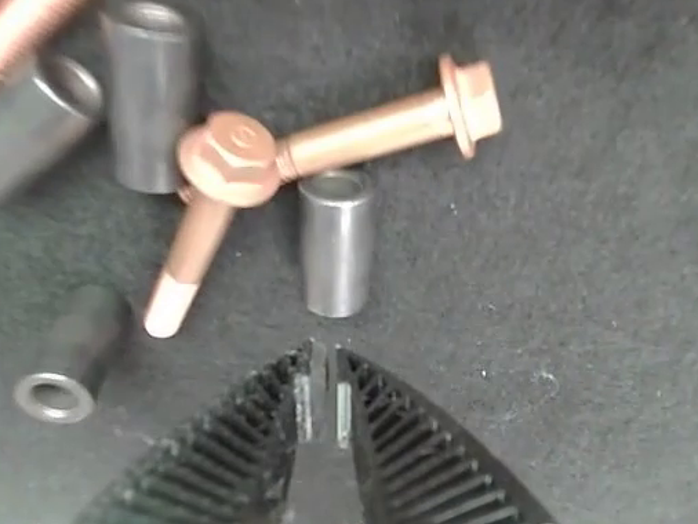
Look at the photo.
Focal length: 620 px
Looking at the surface at column 122, row 378 and the surface at column 369, row 384, what sits nearer the lens is the surface at column 369, row 384.
The surface at column 210, row 331 lies at roughly 19.7 cm from the camera.
For the surface at column 4, row 437 versus the surface at column 351, row 251, the deeper object is the surface at column 4, row 437.
The segment joining the surface at column 369, row 384 and the surface at column 135, row 242 has a length of 9.1 cm.
The depth of the surface at column 135, row 242 is 17.8 cm.
